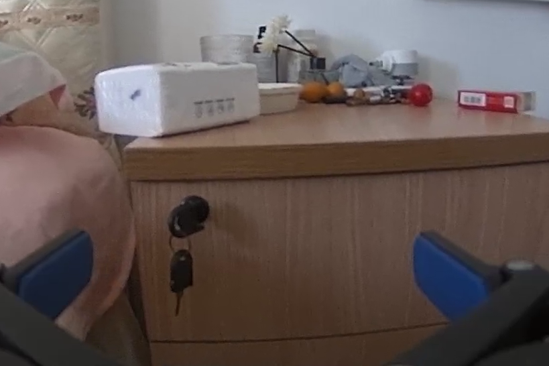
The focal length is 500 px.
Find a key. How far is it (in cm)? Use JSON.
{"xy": [181, 269], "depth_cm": 35.8}
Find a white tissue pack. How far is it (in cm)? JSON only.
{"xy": [176, 97], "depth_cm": 40.9}
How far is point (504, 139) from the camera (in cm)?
37.1
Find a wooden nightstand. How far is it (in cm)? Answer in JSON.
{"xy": [356, 135], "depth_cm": 38.9}
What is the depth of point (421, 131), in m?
0.41
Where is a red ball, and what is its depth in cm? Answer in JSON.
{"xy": [419, 95], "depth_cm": 60.7}
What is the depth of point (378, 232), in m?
0.38
